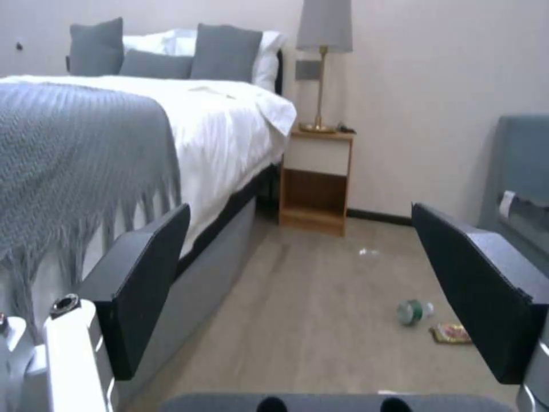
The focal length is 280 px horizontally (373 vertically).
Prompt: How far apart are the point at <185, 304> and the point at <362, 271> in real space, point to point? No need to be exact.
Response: 0.8 meters.

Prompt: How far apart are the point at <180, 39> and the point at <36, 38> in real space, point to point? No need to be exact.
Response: 1.4 meters.

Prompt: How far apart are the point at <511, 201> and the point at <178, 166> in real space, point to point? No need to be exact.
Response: 1.5 meters.

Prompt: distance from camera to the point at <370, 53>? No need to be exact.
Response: 1.7 meters.

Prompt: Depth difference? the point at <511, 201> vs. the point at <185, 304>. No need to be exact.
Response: 0.5 meters.

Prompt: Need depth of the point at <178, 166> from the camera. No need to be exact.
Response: 0.6 meters.

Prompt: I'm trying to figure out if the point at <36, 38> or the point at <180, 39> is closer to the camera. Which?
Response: The point at <180, 39>.

